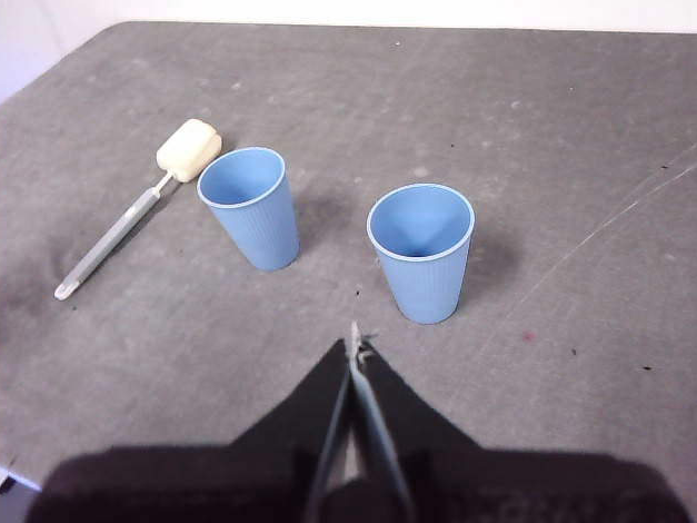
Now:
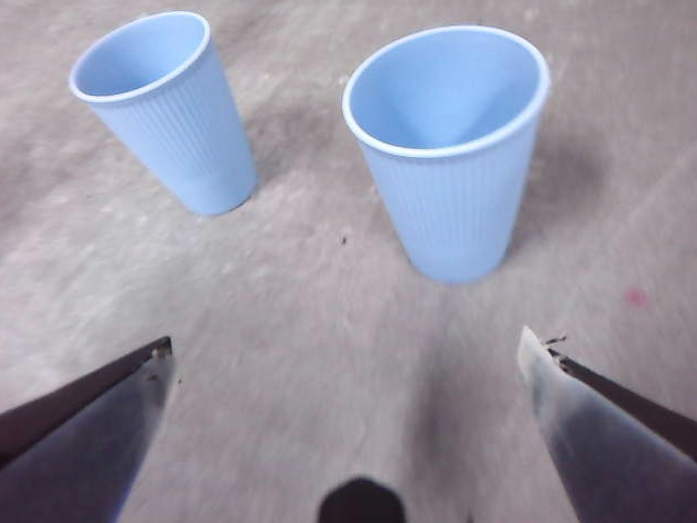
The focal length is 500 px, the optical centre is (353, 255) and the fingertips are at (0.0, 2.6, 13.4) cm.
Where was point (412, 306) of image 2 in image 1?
[399, 336]
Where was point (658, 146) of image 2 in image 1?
[554, 245]
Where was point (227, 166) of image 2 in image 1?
[284, 242]
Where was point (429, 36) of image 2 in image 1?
[413, 188]
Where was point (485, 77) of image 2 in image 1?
[443, 213]
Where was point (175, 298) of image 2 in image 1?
[248, 324]
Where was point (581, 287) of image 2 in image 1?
[498, 329]
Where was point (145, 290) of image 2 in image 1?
[228, 318]
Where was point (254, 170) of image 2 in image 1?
[298, 242]
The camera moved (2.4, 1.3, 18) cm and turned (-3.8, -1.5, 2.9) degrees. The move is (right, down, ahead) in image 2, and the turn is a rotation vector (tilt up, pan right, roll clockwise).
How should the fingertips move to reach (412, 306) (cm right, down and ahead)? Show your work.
In image 1: (399, 336)
Lens distortion: small
With the camera's turn undone = (399, 336) rotated by (3.8, 1.5, -2.9) degrees = (415, 300)
Shift in y = 300 - 306 = -6 px, too small to triangulate
Depth ~ 27.1 cm
Right of the camera = (x - centre x) * depth / focal length = (412 - 353) * 27.1 / 500 = 3.2 cm
Down from the camera = (y - centre y) * depth / focal length = (306 - 255) * 27.1 / 500 = 2.8 cm
From the fingertips = (right, down, depth) - fingertips = (3.2, 2.8, 27.1) - (0.0, 2.6, 13.4) = (3.2, 0.2, 13.7) cm
If I closed now, would that point be between the fingertips? no
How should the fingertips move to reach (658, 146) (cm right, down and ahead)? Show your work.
In image 1: (554, 245)
Lens distortion: small
With the camera's turn undone = (554, 245) rotated by (3.8, 1.5, -2.9) degrees = (569, 201)
Shift in x = 569 - 658 = -89 px
Pixels from centre = 569 - 353 = 216 px
Depth = (focal length * move right - pixels from centre * move ahead) / shift = (500 * 2.4 - 216 * 18) / (-89) = (1200 - 3888) / (-89) = -2688 / (-89) = 30.2 cm
Right of the camera = (x - centre x) * depth / focal length = (658 - 353) * 30.2 / 500 = 18.4 cm
Down from the camera = (y - centre y) * depth / focal length = (146 - 255) * 30.2 / 500 = -6.6 cm
From the fingertips = (right, down, depth) - fingertips = (18.4, -6.6, 30.2) - (0.0, 2.6, 13.4) = (18.4, -9.2, 16.8) cm
If I closed now, would that point be between the fingertips? no
